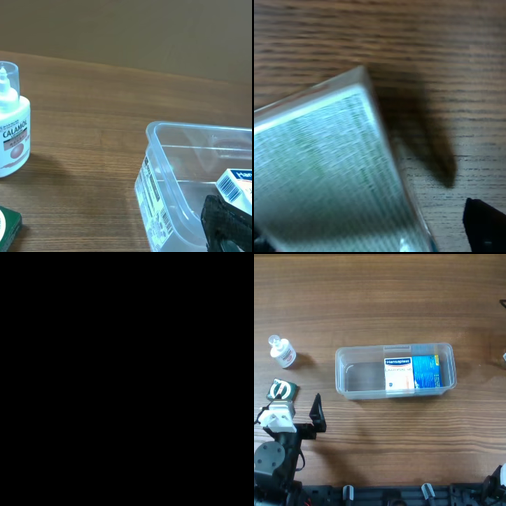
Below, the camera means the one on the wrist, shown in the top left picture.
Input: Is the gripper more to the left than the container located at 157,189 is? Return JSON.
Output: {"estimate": true}
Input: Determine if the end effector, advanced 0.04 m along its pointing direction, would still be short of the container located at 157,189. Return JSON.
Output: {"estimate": true}
